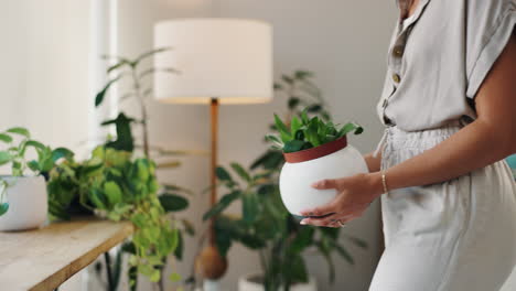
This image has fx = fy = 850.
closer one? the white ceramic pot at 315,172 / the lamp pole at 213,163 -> The white ceramic pot sits closer.
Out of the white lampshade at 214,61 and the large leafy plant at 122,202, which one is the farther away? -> The white lampshade, I'd say.
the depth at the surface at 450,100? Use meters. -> About 1.74 m.
